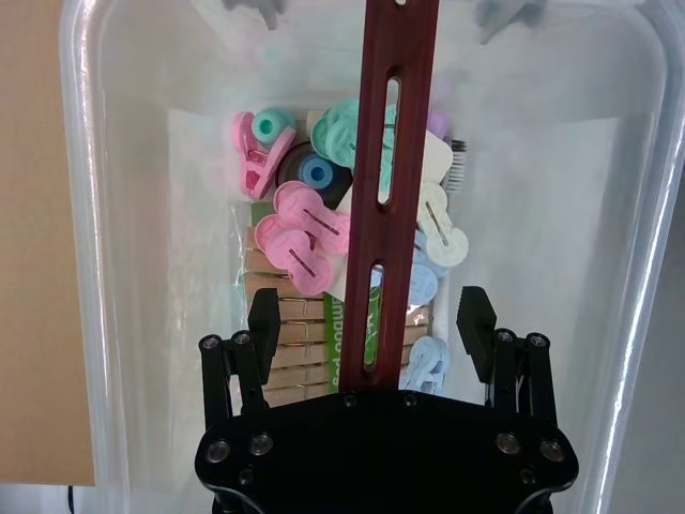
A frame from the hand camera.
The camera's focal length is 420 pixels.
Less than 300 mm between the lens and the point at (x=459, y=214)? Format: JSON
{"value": true}
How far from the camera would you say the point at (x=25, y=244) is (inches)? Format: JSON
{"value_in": 12}
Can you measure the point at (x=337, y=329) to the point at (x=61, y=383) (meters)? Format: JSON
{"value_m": 0.26}
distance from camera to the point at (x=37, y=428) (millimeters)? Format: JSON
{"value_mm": 358}
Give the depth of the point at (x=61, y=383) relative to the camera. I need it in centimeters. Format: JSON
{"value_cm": 35}
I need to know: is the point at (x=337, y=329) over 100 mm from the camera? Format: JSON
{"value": true}
